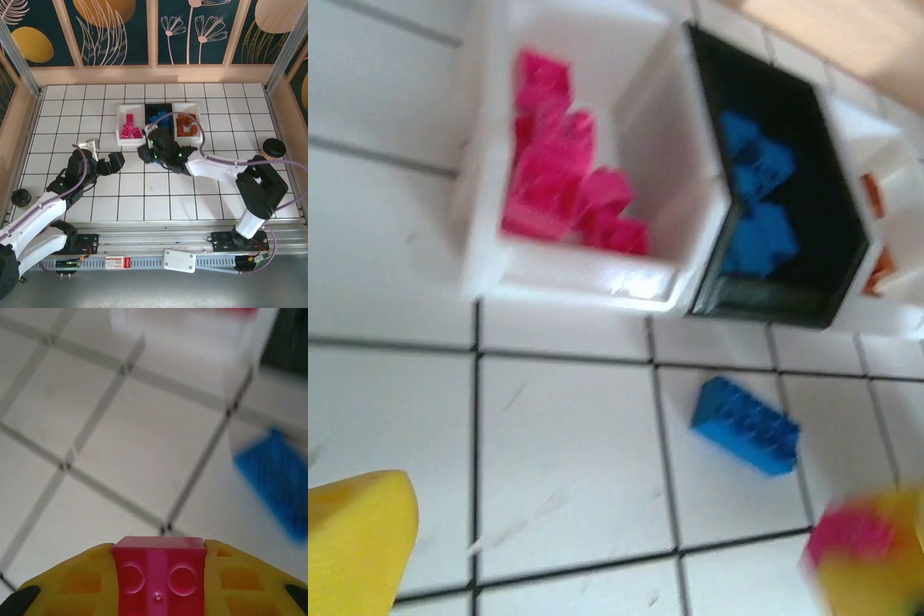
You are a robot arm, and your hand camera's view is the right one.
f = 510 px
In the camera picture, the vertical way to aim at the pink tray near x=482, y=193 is up.
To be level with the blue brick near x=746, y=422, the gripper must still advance 158 mm.
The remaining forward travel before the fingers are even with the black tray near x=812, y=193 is 301 mm.
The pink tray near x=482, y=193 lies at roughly 205 mm from the camera.
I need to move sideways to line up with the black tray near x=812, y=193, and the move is 110 mm to the right.
